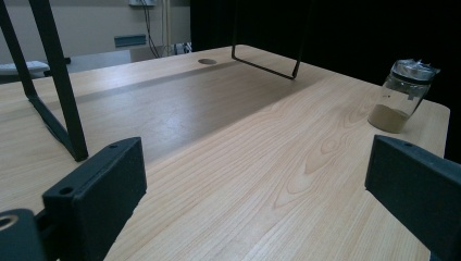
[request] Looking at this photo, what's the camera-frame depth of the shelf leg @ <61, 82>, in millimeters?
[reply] 212 millimeters from the camera.
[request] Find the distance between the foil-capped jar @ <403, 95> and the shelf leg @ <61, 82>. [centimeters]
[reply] I'd say 45.6 centimeters.
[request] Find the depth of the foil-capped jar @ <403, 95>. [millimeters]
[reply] Roughly 372 millimeters from the viewpoint.
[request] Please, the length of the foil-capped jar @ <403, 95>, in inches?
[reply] 4.8 inches.
